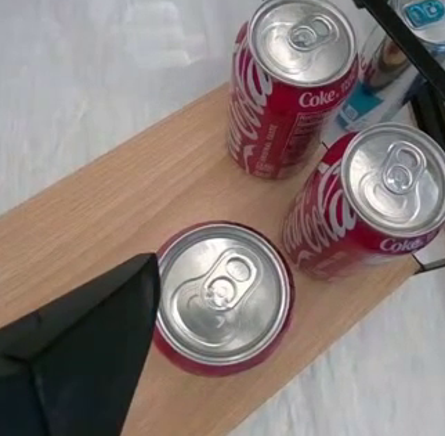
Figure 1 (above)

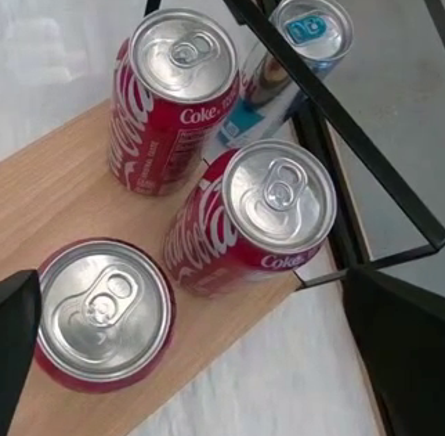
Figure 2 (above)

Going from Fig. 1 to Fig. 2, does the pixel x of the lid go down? yes
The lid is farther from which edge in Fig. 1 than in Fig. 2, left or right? left
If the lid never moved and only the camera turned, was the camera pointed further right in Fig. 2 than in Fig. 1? yes
